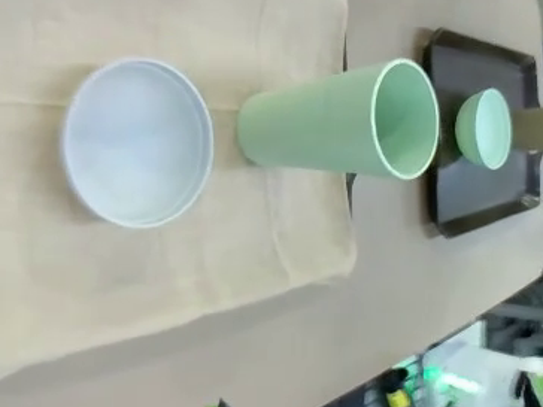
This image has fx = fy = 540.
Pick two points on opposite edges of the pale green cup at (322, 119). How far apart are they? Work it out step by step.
Real span ≈ 17.8 cm
Opposite edges: (237, 119), (439, 119)
Span in pixels = 439 − 237 = 202 px
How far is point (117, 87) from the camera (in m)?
0.382
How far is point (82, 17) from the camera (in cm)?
36.4
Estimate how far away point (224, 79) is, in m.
0.484
